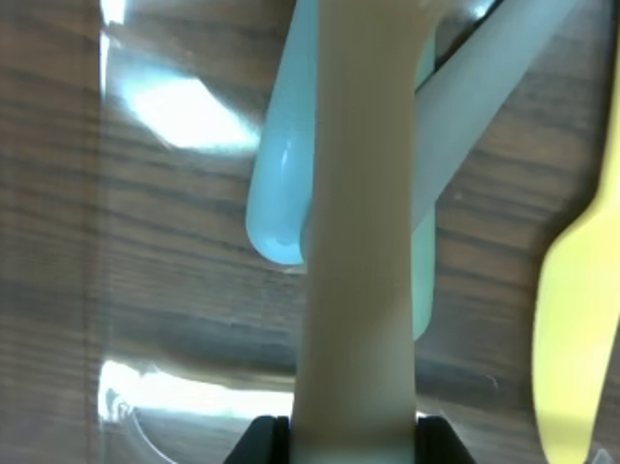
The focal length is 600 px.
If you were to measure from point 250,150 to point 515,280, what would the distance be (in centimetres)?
8.0

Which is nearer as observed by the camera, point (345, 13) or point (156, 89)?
point (345, 13)

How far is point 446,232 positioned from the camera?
16.1 cm

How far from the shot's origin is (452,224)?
0.160m

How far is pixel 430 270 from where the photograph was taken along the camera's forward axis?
157 millimetres

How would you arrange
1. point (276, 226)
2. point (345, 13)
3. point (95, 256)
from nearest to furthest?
point (345, 13), point (276, 226), point (95, 256)

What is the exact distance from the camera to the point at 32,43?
0.154 meters

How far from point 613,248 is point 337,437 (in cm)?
9.8

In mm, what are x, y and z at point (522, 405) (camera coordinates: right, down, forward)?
(63, 52, 174)

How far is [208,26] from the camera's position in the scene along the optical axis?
0.150 metres

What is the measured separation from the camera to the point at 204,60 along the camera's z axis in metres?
0.152

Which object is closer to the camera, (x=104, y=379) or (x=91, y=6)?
(x=91, y=6)

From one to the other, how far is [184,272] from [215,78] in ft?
0.176

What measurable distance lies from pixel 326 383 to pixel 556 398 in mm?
102

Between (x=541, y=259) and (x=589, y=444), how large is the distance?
57 millimetres

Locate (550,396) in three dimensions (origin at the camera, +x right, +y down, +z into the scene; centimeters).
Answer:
(6.6, 4.5, 16.1)

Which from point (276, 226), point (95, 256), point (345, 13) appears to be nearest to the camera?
point (345, 13)

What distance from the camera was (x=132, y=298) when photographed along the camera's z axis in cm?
17.2

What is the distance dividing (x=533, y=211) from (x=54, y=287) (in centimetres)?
13.4

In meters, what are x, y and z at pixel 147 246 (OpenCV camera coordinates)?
(-0.044, 0.004, 0.167)

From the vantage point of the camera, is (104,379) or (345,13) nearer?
(345,13)

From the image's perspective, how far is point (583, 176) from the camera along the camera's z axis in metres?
0.154

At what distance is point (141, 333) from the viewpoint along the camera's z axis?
0.576ft
